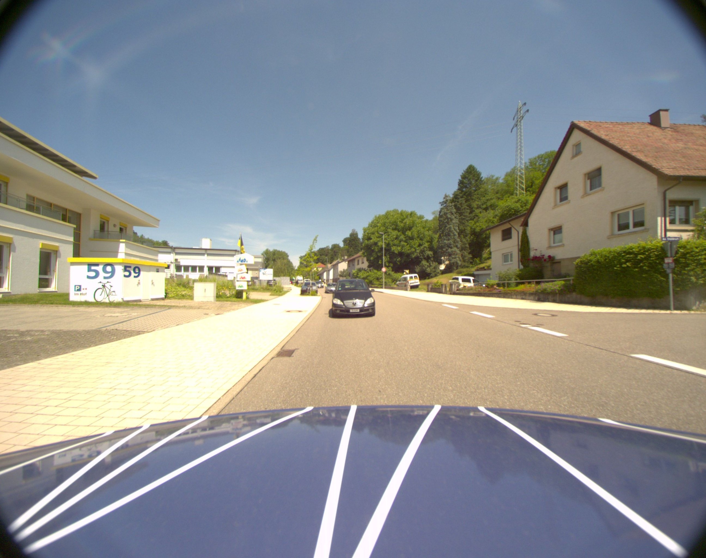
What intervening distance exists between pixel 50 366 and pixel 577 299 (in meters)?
18.3

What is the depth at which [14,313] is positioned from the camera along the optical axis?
9.07m

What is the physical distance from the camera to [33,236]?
1263 cm

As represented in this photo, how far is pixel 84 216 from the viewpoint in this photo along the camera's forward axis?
62.8 ft

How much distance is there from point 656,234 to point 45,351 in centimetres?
2197

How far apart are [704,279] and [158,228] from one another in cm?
3716

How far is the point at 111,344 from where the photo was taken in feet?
19.4

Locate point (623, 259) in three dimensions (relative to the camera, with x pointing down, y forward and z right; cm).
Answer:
(-95, 1073, 1165)

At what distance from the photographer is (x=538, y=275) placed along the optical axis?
18199 mm

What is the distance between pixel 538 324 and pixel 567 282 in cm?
941

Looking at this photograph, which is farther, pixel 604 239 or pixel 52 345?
pixel 604 239

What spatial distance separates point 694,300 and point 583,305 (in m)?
3.25

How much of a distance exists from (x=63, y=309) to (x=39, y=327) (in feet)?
13.5

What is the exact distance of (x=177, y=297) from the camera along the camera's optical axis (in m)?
15.3

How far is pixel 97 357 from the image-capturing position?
4.96 meters

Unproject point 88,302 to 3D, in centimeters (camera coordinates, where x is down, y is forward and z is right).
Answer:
(95, 1129, -1209)

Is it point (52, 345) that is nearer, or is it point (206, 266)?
point (52, 345)

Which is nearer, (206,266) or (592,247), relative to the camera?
(592,247)

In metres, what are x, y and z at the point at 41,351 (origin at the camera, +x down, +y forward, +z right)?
(1.46, 5.18, -6.54)

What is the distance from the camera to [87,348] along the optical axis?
5.52 meters

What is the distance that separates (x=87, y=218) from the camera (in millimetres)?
19218

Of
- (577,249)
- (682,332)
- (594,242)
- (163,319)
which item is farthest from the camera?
(577,249)

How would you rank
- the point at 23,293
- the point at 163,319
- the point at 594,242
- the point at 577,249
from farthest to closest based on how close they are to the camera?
the point at 577,249, the point at 594,242, the point at 23,293, the point at 163,319
